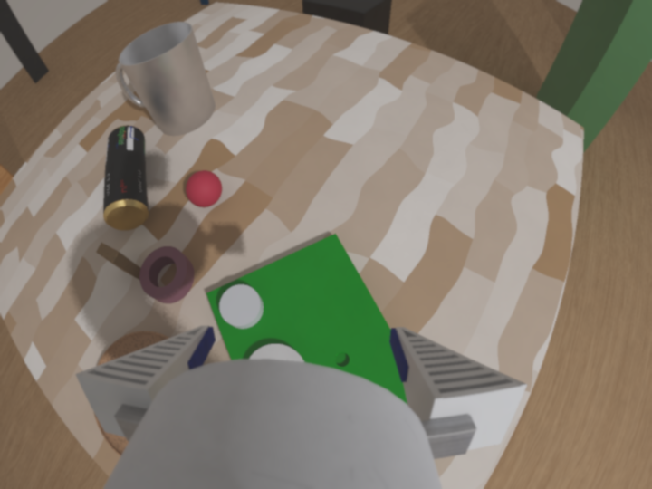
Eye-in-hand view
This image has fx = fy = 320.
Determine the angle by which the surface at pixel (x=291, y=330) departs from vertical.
90°
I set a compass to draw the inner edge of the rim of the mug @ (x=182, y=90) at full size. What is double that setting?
93 millimetres
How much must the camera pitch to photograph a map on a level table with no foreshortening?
25°
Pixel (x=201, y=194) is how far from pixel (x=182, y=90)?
142 millimetres
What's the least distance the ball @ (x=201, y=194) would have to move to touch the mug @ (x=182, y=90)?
101 millimetres
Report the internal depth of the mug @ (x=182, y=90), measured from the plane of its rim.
117 millimetres
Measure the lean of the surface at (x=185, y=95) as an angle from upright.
2°
